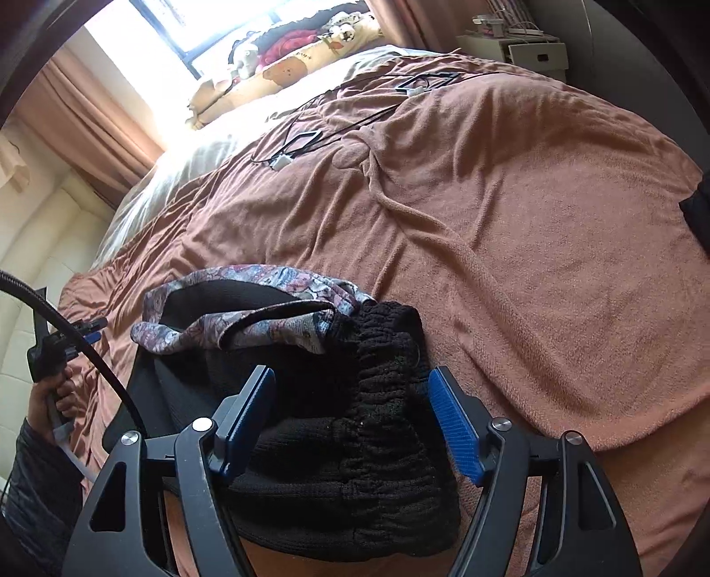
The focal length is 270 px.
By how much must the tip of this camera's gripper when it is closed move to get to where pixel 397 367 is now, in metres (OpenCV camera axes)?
(0.021, -0.004, 0.002)

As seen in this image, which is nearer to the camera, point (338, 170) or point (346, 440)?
point (346, 440)

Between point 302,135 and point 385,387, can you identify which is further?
point 302,135

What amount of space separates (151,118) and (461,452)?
142.5cm

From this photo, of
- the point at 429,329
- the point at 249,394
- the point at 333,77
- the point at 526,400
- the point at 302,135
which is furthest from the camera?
the point at 333,77

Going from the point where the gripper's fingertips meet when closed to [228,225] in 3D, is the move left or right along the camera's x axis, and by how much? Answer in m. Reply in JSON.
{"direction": "left", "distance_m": 0.166}

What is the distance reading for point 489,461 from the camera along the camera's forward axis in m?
0.06

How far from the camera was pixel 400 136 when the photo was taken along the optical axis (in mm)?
267

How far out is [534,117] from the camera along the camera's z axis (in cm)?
20.0

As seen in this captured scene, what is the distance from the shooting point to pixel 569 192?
169mm

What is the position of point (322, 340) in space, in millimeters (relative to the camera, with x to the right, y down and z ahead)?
(-15, 21, 142)

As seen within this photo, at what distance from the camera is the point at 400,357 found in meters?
0.14

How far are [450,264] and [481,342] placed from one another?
0.06 meters

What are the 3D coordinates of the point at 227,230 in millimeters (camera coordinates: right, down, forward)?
(-165, -92, 336)

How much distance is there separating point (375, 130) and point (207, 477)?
350 millimetres

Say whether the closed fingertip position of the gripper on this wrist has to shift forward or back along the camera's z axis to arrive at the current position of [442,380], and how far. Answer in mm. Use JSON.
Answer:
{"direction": "back", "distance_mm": 30}

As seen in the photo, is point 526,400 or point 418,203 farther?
point 418,203

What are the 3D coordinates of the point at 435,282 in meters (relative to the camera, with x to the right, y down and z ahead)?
(0.059, -0.012, 0.190)

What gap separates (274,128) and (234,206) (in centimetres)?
27.8

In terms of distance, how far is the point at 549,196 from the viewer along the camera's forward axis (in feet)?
0.58

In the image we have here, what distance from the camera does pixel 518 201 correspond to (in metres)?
0.19

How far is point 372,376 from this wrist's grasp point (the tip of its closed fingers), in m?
0.01

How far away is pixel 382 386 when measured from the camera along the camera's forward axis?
0.420 ft

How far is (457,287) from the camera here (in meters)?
0.18

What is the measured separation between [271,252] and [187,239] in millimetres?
217

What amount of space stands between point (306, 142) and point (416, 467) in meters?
0.43

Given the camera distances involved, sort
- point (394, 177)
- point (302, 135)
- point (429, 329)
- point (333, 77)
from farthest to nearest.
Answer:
1. point (333, 77)
2. point (302, 135)
3. point (394, 177)
4. point (429, 329)
